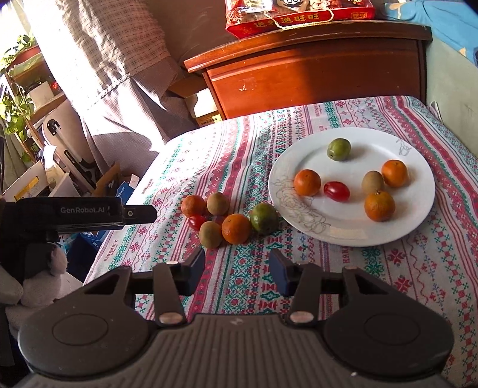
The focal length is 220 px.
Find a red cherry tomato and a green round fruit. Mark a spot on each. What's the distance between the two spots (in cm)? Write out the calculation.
Red cherry tomato: at (196, 222), depth: about 26.4 cm
Green round fruit: at (264, 218), depth: about 22.1 cm
Offset in the image plane: about 7.6 cm
Depth offset = 26.4 - 22.1 = 4.3 cm
Straight-line distance = sqrt(offset in the image plane^2 + depth offset^2) = sqrt(7.6^2 + 4.3^2) = 8.7 cm
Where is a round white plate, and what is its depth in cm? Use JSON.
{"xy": [352, 236], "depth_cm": 17.9}
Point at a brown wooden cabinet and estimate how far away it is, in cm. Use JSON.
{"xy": [313, 75], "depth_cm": 34.7}
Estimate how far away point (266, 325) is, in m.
0.054
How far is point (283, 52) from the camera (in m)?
0.331
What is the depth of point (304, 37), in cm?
28.9
